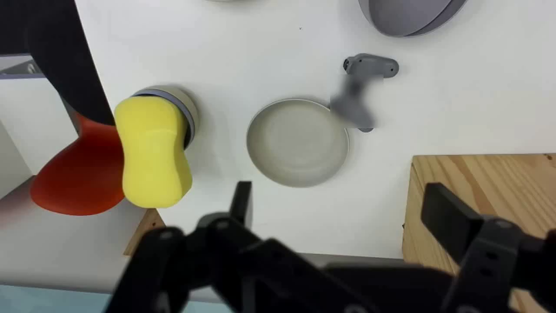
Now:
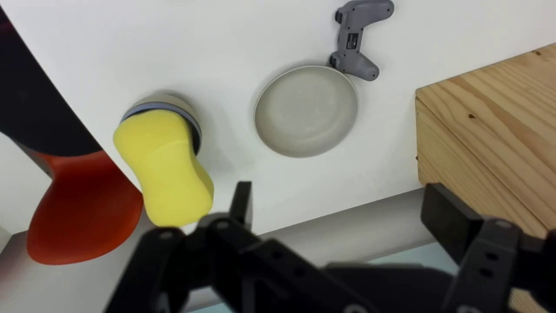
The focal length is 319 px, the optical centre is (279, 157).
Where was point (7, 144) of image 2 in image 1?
[54, 96]
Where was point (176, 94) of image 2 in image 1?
[186, 90]
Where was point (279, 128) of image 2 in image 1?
[271, 150]
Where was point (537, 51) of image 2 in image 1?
[549, 155]
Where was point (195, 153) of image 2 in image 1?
[184, 147]
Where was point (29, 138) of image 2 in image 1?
[72, 97]
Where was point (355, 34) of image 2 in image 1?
[357, 84]
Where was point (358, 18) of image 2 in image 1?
[363, 70]
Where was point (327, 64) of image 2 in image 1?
[329, 105]
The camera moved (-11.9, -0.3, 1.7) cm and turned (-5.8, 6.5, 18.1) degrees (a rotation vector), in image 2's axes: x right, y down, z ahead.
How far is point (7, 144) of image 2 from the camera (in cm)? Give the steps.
In image 1: (54, 96)
Lens distortion: small
Corrected for the turn = (54, 96) rotated by (5.8, -6.5, -18.1) degrees = (-23, 143)
Disparity in x = -23 - 7 = -30 px
Pixels from centre = -23 - 279 = -302 px
Depth = (focal length * move right - pixels from centre * move ahead) / disparity = (319 * (-11.9) - (-302) * 1.7) / (-30) = (-3796.1 - (-513.4)) / (-30) = -3282.7 / (-30) = 109.4 cm
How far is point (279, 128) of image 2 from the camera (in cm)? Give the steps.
In image 1: (271, 150)
Lens distortion: small
Corrected for the turn = (271, 150) rotated by (5.8, -6.5, -18.1) degrees = (228, 126)
Disparity in x = 228 - 279 = -51 px
Pixels from centre = 228 - 279 = -51 px
Depth = (focal length * move right - pixels from centre * move ahead) / disparity = (319 * (-11.9) - (-51) * 1.7) / (-51) = (-3796.1 - (-86.7)) / (-51) = -3709.4 / (-51) = 72.7 cm
